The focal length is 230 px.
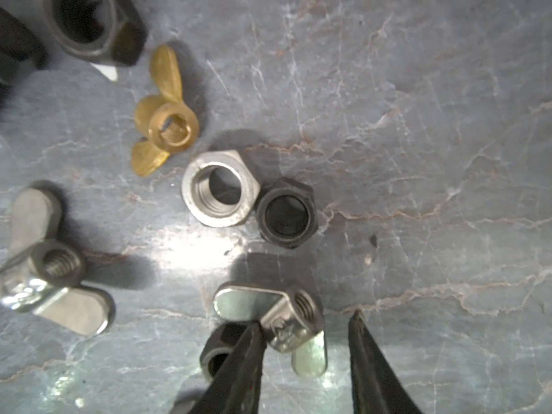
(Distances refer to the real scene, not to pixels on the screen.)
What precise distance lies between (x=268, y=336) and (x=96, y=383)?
9.3 centimetres

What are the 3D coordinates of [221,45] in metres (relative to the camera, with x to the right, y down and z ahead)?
(-0.017, -0.050, 0.078)

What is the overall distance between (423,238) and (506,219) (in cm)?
3.4

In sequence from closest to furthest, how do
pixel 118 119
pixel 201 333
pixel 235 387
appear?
pixel 235 387 → pixel 118 119 → pixel 201 333

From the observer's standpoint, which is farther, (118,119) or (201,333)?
(201,333)

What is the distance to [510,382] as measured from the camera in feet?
0.336

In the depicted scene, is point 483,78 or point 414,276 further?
point 414,276

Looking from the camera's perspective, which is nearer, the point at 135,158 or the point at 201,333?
the point at 135,158

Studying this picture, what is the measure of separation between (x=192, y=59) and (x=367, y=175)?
71mm

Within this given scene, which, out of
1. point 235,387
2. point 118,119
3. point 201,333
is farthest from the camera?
point 201,333

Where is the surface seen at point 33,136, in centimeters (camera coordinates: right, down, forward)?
(-8.5, -2.4, 9.4)

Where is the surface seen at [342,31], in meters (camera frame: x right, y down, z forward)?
(0.022, -0.054, 0.072)

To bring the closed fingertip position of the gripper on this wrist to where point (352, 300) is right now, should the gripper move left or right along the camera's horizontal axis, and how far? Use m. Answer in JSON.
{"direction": "right", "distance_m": 0.022}

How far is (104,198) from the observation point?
9.8 centimetres

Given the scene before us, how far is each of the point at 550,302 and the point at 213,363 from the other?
0.147 m

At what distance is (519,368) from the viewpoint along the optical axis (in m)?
0.100

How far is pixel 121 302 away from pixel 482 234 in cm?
15.2

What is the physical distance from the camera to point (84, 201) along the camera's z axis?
99mm

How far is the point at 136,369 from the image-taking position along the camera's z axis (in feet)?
0.394

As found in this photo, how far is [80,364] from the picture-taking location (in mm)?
122

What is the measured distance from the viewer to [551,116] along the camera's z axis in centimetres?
7.1

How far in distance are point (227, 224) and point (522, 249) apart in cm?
11.8

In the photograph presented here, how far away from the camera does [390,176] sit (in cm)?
8.3

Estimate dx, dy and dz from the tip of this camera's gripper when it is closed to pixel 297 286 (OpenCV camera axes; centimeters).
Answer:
(-0.1, -1.6, 0.3)

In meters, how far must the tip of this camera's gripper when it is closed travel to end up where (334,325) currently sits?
0.017

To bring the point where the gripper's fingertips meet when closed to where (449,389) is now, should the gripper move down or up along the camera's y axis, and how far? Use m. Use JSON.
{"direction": "down", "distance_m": 0.036}

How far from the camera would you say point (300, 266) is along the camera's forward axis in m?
0.097
